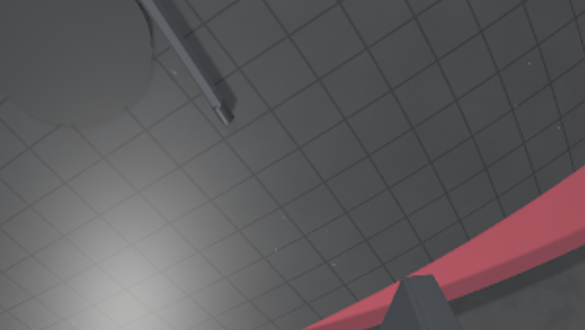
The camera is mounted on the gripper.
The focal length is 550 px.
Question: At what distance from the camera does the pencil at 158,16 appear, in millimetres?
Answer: approx. 248 mm

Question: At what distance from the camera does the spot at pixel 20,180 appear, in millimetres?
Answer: approx. 295 mm

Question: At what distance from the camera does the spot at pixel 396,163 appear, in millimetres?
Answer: approx. 334 mm

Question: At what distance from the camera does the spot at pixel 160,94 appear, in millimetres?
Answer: approx. 280 mm

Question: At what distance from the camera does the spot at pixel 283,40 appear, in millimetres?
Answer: approx. 275 mm

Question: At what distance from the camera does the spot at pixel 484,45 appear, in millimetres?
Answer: approx. 299 mm

